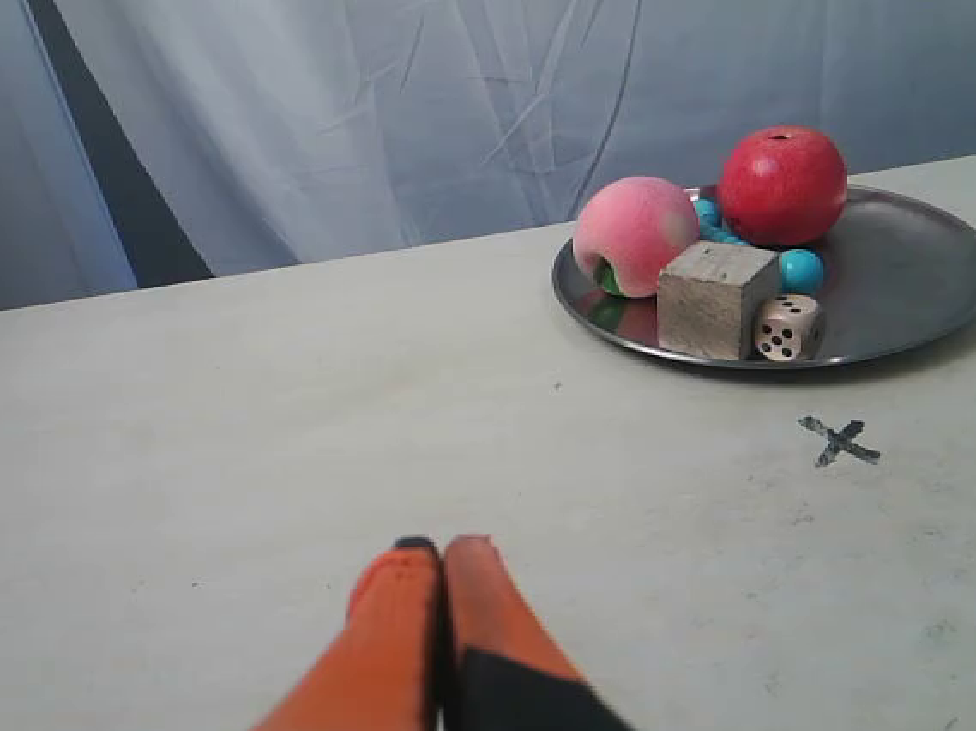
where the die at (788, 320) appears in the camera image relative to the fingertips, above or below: above
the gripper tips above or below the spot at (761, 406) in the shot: below
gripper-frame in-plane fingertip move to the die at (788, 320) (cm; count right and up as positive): [18.7, -6.1]
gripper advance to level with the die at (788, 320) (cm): 33.5
